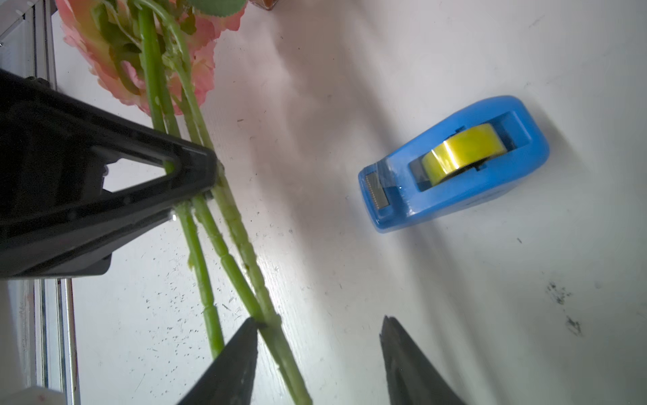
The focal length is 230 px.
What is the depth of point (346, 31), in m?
0.25
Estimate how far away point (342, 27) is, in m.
0.25
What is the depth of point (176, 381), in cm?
22.5
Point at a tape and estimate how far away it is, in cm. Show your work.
Location: (475, 145)
Edge pixels: (454, 135), (469, 167)
Size in pixels = sqrt((469 - 454)^2 + (167 - 135)^2) = 35 px
Actual size: about 2.0 cm
Depth = focal length * actual size / size in pixels = 230 * 2.0 / 35 = 13.1 cm
